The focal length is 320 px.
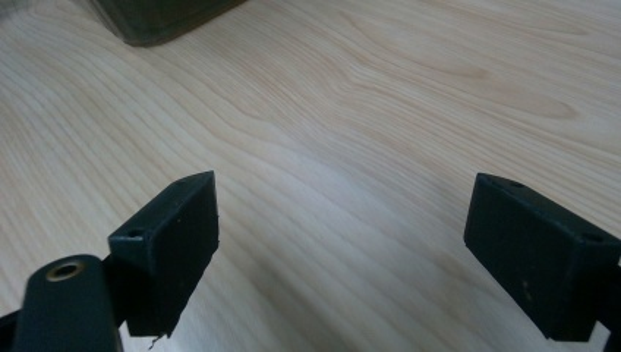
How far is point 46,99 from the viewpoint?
181 millimetres

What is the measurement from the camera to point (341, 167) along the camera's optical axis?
0.136 metres

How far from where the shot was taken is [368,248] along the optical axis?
11.6 centimetres

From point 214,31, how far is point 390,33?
0.110m

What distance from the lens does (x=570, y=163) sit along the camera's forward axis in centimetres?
12.8

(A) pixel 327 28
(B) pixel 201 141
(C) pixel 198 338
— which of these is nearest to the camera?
(C) pixel 198 338

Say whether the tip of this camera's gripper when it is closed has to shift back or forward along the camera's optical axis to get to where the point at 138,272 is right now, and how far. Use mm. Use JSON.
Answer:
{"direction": "back", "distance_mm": 49}

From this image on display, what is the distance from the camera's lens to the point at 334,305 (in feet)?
0.348

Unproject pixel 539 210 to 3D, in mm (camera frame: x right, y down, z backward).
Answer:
(52, 8, -71)

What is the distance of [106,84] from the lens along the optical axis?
0.183 metres

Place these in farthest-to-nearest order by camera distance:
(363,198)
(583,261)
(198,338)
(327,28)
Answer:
(327,28), (363,198), (198,338), (583,261)

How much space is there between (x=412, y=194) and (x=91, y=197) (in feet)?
0.452

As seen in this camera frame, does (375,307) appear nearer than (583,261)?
No

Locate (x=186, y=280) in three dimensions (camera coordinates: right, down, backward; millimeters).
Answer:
(-30, 25, -76)

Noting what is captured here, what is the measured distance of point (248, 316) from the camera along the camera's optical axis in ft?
0.350

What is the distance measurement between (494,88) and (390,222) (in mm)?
91

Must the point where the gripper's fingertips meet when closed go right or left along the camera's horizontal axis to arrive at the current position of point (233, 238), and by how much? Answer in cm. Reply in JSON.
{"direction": "left", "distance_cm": 3.8}

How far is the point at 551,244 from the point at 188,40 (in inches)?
8.29

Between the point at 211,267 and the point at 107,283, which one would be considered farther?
the point at 211,267

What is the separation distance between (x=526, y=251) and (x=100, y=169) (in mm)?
167

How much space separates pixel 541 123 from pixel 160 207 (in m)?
0.155

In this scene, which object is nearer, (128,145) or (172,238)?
(172,238)

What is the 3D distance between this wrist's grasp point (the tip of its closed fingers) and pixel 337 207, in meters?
0.015

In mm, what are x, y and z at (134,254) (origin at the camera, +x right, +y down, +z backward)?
(-35, 15, -62)

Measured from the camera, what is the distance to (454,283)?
10.6 cm

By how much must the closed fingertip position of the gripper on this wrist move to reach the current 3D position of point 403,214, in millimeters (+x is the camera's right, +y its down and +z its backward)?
(27, 8, -9)

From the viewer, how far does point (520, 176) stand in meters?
0.127
